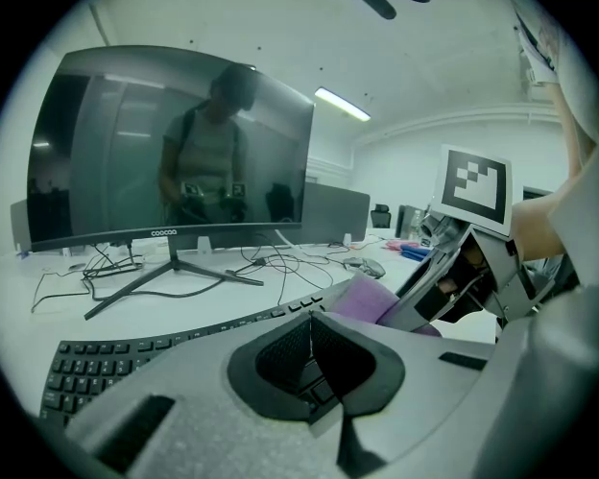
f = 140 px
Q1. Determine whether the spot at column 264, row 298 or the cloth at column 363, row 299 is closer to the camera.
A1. the cloth at column 363, row 299

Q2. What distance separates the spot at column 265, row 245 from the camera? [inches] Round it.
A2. 20in

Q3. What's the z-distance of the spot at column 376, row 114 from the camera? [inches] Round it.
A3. 92in

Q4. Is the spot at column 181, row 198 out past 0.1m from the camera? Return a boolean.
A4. true

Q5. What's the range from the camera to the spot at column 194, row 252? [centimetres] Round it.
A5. 41cm

